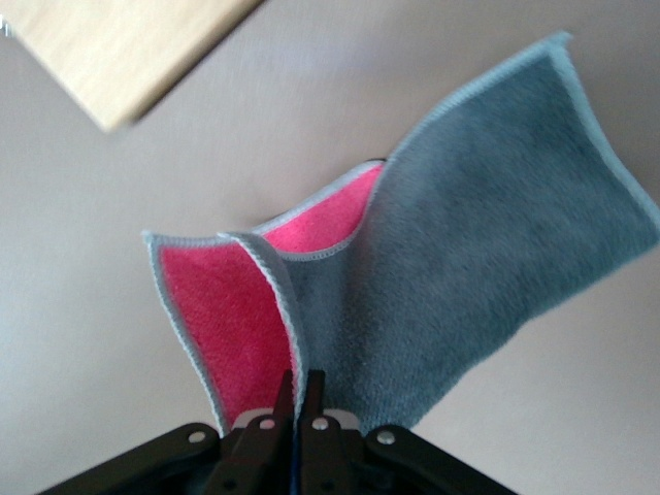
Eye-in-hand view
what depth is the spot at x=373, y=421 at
Approximately 0.162 meters

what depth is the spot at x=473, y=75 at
Approximately 0.186 meters

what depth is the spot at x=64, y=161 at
Approximately 0.226 meters

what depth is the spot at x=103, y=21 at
Approximately 0.184 meters

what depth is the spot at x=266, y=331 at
Approximately 0.172 meters

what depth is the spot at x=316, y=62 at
Approximately 0.190 meters

